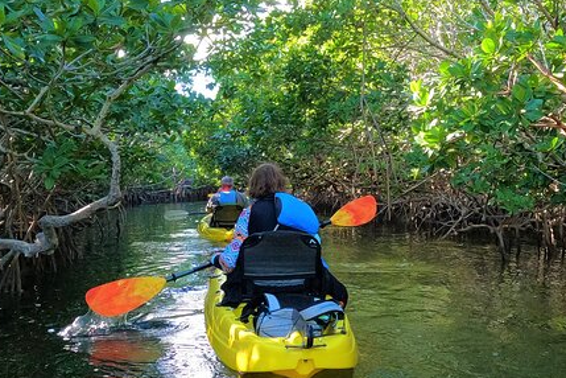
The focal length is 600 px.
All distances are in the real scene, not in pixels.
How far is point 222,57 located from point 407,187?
770 centimetres

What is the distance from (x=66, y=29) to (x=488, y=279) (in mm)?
6099

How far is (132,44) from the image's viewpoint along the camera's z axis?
386 centimetres

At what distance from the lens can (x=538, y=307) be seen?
6005 mm

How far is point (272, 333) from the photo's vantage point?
3.72 m

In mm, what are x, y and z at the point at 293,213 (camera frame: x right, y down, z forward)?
(70, 160, 3940)

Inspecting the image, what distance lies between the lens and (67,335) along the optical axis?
5.49 metres

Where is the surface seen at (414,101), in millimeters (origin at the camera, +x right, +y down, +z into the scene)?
(1145, -761, 5217)

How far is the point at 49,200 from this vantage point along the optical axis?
380 inches

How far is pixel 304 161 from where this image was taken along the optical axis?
19.0 metres

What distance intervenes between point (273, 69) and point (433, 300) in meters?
9.85

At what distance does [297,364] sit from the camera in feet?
11.4

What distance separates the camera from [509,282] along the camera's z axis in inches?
291

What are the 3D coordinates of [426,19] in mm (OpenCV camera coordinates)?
(2832, -3334, 11866)

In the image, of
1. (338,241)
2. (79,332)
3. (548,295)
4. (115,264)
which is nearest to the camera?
(79,332)

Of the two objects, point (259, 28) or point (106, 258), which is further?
point (106, 258)

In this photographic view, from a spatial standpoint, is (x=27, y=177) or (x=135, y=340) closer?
(x=135, y=340)

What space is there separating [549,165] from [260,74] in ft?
13.0

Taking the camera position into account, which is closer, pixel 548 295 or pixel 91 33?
pixel 91 33

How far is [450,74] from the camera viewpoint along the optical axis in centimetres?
469

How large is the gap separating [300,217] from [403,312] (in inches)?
96.9

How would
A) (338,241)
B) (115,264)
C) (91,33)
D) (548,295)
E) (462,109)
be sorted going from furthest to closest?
(338,241) → (115,264) → (548,295) → (462,109) → (91,33)

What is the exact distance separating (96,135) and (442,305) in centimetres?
392
